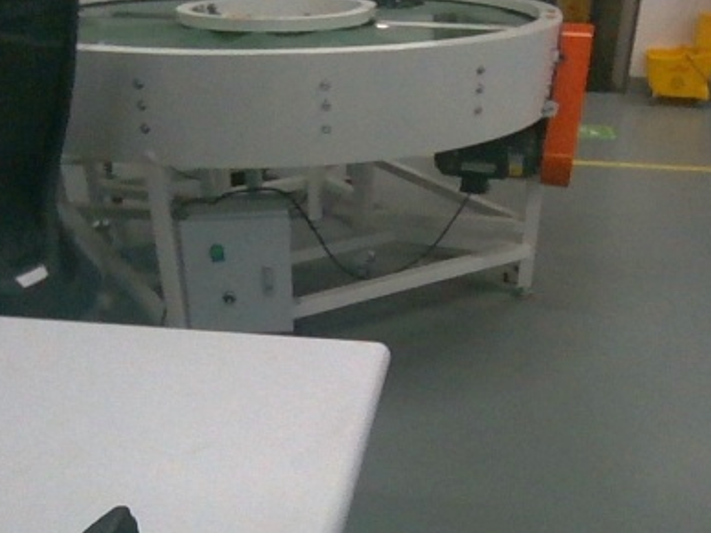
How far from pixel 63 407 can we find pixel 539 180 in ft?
5.894

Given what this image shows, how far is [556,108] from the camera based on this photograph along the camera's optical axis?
2.073m

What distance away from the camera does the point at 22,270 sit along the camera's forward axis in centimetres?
127.7

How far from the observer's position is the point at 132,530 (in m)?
0.096

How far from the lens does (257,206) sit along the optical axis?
1.774 m

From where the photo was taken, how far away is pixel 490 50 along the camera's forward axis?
1.748m

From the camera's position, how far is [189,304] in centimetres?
180.2

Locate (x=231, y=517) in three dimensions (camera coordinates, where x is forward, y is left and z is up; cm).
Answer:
(45.4, 7.7, -15.8)

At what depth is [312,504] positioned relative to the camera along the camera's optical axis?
46.2 centimetres

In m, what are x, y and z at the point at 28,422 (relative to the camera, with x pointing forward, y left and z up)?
(0.559, 0.246, -0.118)

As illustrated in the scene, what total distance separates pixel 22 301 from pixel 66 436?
30.61 inches

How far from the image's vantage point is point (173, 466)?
504 mm

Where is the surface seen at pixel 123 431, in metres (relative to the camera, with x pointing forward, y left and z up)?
(0.543, 0.170, -0.122)

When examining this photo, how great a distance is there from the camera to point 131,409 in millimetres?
568
